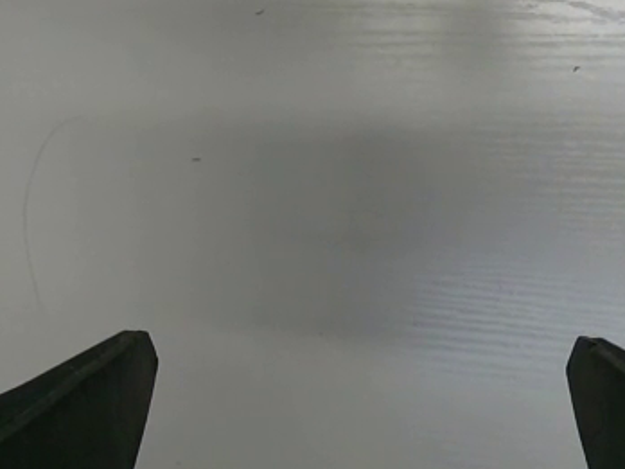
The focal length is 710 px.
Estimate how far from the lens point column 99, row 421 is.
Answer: approx. 0.123 m
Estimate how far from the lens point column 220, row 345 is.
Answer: approx. 0.327 m
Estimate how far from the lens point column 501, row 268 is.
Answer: approx. 0.289 m
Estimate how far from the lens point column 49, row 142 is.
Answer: approx. 0.318 m
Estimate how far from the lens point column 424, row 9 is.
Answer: approx. 0.269 m
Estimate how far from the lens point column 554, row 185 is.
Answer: approx. 0.275 m
